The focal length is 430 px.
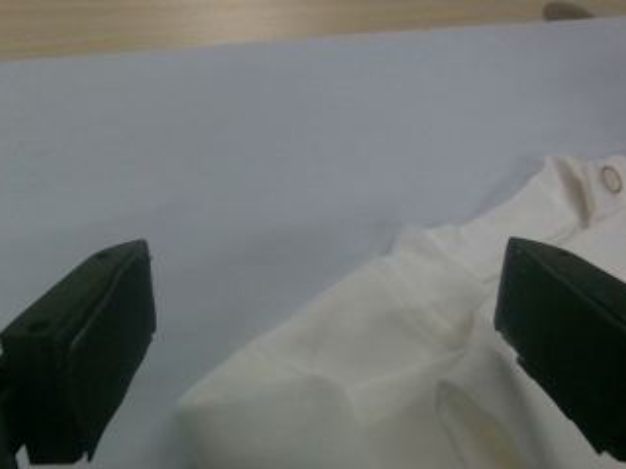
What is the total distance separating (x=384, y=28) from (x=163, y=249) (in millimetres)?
202

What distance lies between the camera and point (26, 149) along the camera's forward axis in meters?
0.14

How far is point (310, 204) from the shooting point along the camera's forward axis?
16.0 centimetres

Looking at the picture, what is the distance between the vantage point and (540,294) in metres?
0.09

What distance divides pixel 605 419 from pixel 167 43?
0.23 metres

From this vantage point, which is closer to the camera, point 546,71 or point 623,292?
point 623,292

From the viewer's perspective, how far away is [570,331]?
0.08m

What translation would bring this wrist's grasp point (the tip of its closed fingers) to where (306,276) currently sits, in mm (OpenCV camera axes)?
(-4, 7, 32)

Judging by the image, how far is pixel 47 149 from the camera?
0.14 meters

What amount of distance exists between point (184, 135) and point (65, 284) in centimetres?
10.0

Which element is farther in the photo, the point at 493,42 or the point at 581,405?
the point at 493,42

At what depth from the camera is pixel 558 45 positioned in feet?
0.83

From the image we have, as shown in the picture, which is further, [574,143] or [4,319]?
[574,143]

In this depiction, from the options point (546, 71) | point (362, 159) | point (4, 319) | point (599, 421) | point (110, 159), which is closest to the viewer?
point (599, 421)

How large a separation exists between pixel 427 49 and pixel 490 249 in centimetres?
11.6

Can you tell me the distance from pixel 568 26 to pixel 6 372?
12.71 inches

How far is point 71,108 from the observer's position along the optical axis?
0.505 feet

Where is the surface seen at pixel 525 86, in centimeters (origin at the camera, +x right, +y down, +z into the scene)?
(10.9, -7.6, 22.6)

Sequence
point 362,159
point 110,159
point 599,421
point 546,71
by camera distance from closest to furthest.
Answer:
point 599,421 < point 110,159 < point 362,159 < point 546,71

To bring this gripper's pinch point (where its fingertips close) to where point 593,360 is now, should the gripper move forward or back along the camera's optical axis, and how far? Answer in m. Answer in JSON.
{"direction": "back", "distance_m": 0.041}

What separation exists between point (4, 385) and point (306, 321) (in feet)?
0.29

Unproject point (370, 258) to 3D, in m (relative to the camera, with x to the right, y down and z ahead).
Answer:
(0.020, 0.009, 0.155)

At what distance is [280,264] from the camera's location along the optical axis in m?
0.14

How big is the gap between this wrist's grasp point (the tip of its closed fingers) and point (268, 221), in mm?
44

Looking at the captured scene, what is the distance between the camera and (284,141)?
0.560ft

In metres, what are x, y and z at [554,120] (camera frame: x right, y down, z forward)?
(0.120, -0.057, 0.218)

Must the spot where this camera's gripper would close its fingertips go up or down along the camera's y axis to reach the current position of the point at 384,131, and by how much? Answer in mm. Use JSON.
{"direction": "up", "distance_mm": 52}
